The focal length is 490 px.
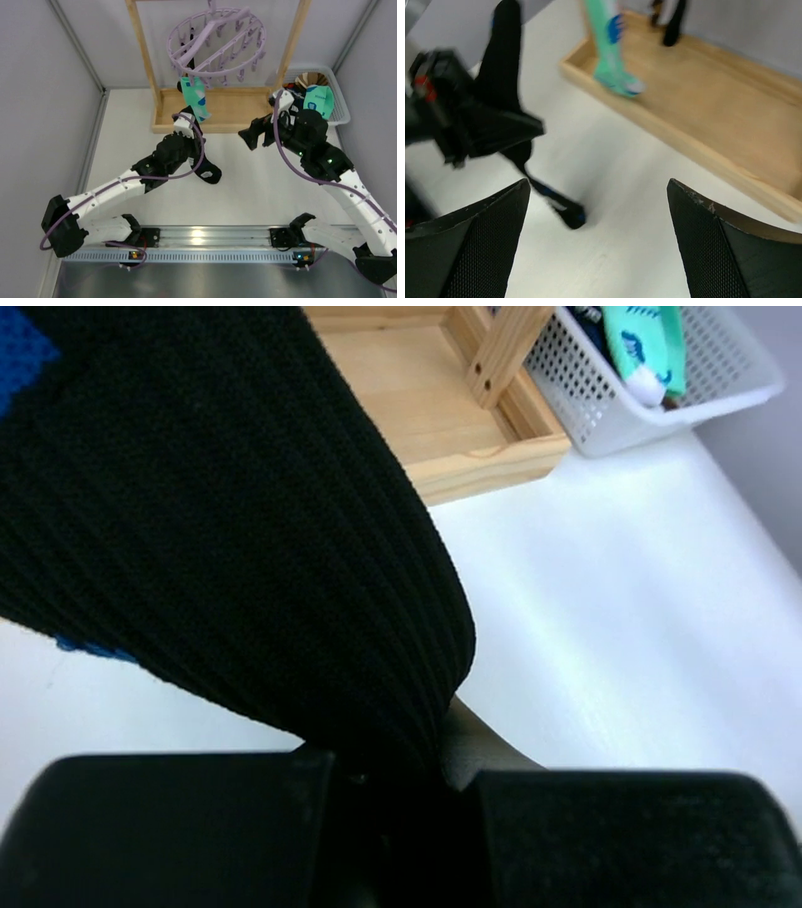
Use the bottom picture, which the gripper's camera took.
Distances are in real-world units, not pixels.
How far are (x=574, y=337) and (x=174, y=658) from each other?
512 mm

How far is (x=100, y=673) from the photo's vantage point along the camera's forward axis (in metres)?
0.33

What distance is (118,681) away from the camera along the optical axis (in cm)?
32.7

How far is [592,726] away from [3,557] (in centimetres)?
42.8

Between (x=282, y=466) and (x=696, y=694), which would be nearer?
(x=282, y=466)

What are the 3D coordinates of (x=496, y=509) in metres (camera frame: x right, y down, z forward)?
(0.087, -0.097, 0.483)

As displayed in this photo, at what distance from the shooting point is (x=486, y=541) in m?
0.47

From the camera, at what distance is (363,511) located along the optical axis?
70 millimetres

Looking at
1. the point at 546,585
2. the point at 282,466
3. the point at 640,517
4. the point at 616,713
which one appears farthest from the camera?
the point at 640,517

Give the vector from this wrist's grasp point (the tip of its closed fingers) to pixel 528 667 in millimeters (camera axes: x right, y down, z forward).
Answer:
(103, 33, 274)

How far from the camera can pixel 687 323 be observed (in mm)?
603

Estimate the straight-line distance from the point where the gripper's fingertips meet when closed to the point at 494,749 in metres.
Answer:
0.07

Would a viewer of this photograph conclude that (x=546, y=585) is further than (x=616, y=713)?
Yes

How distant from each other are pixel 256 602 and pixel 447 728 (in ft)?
0.15

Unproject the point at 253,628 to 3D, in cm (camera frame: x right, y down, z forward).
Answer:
(-2.0, 0.3, 6.4)

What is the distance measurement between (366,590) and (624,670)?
1.433ft

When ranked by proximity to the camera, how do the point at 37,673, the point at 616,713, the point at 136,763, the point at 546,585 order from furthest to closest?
1. the point at 546,585
2. the point at 616,713
3. the point at 37,673
4. the point at 136,763

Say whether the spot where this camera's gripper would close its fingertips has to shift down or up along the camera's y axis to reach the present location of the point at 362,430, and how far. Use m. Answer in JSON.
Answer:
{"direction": "up", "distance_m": 0.044}

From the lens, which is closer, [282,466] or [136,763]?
[136,763]

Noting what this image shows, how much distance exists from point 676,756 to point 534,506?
0.878ft

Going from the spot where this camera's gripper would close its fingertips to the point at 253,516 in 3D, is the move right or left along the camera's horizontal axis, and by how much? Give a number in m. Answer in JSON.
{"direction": "left", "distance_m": 0.020}

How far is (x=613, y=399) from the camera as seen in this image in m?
0.46

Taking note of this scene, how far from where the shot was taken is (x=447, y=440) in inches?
19.55

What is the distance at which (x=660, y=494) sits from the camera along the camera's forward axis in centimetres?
56.6

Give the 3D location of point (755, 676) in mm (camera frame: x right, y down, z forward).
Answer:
(357, 70, 496)

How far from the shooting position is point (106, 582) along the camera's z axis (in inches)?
2.37

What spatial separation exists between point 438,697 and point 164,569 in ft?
0.16
